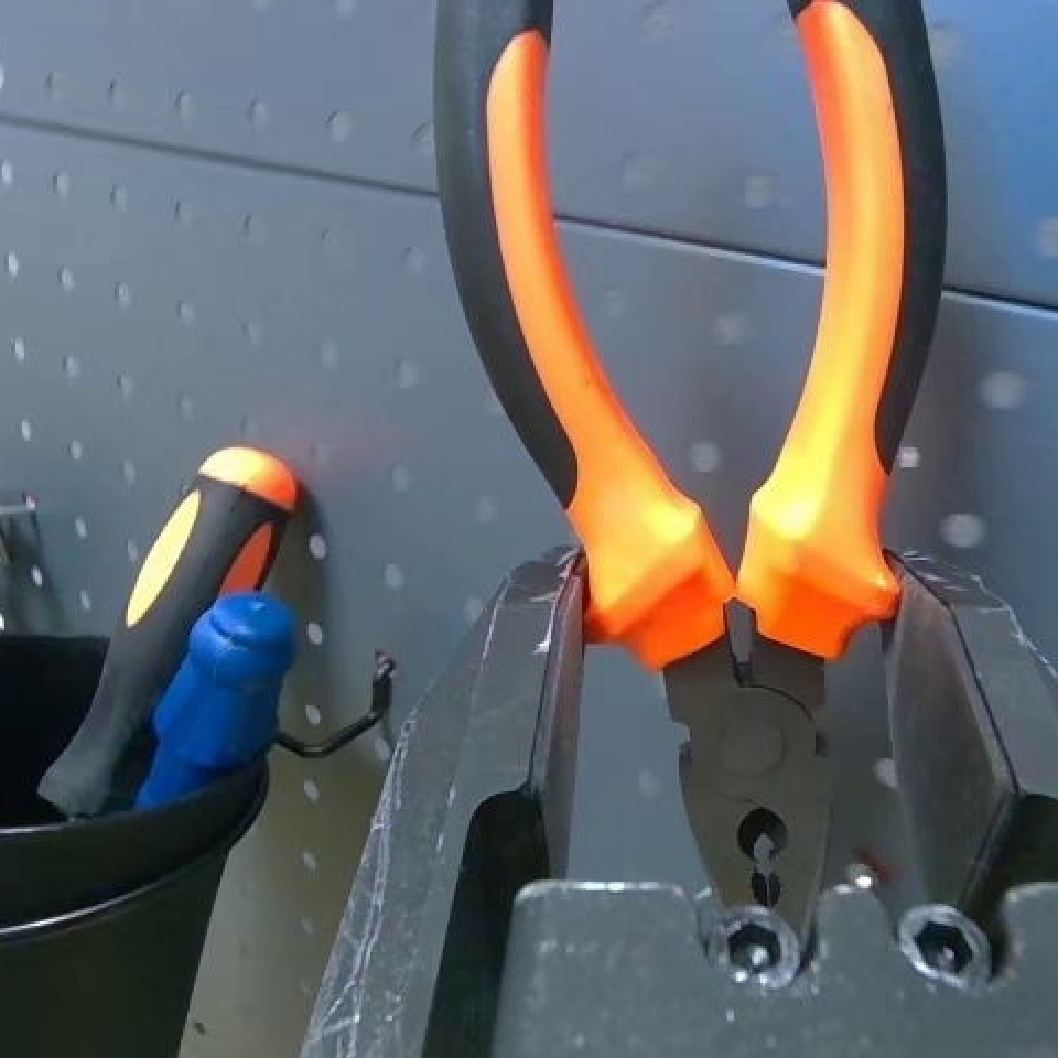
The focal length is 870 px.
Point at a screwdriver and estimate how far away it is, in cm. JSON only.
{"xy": [217, 549], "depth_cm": 19.4}
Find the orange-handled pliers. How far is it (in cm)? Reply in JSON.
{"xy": [814, 574], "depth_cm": 12.7}
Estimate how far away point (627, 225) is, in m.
0.168
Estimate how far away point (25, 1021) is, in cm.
14.9
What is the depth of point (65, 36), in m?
0.225
